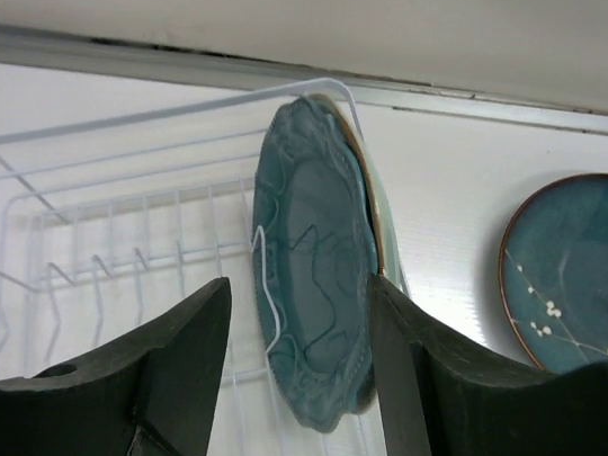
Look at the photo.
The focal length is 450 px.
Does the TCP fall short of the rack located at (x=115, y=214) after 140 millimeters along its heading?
Yep.
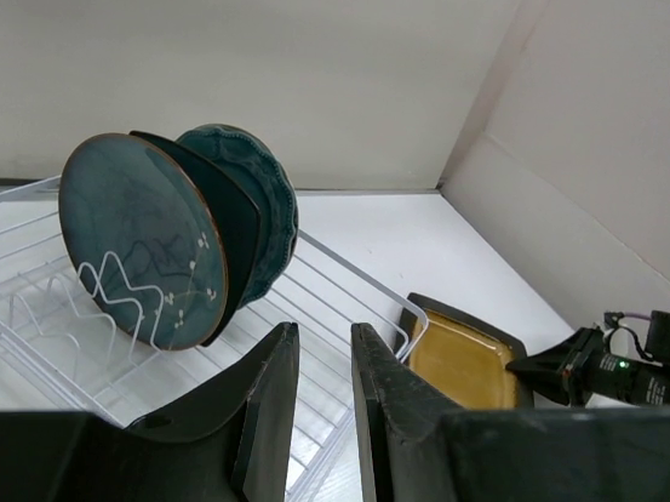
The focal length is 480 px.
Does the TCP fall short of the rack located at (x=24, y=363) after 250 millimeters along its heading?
Nope.
